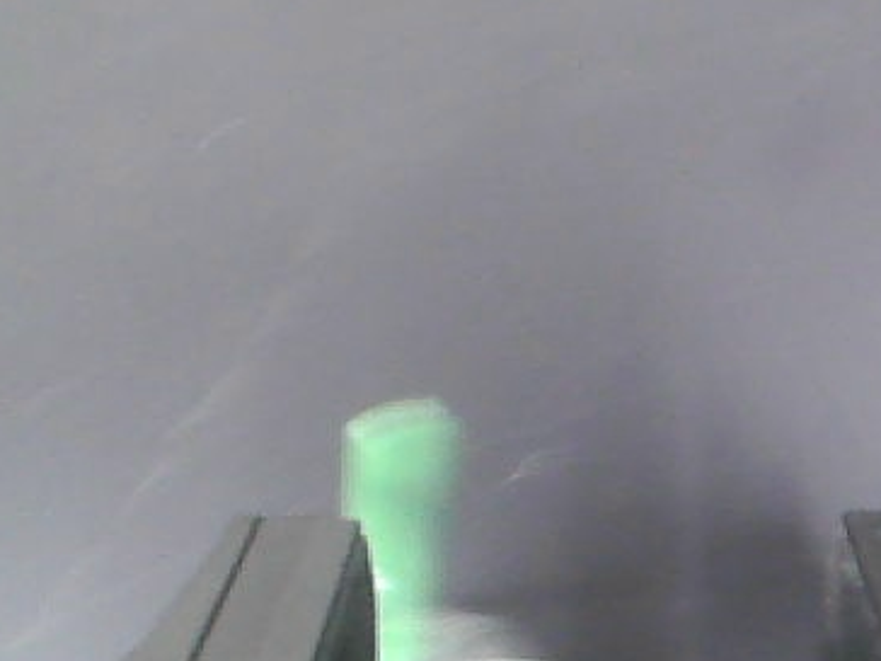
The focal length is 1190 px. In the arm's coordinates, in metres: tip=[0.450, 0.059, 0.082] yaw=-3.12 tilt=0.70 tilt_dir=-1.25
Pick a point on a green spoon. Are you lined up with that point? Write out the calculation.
Green spoon: at (400, 495)
Spot straight below the gripper: (710, 608)
Offset right in the picture: about -0.059 m
Offset up in the picture: about 0.019 m
Picture right, in the arm's axes = (cos(yaw), sin(yaw)) = (cos(-3.12), sin(-3.12)) = (-1.000, -0.022)
Picture up, in the arm's axes = (-sin(yaw), cos(yaw)) = (0.022, -1.000)
Move = offset right * picture right + offset up * picture up = -0.059 * (-1.000, -0.022) + 0.019 * (0.022, -1.000) = (0.059, -0.018) m
Goal = tip + move = (0.450, 0.059) + (0.059, -0.018) = (0.509, 0.041) m
Distance to move = sqrt(0.059^2 + (-0.018)^2) = 0.062 m
Lined up (within 0.02 m)? 0.062 >= 0.02, so no
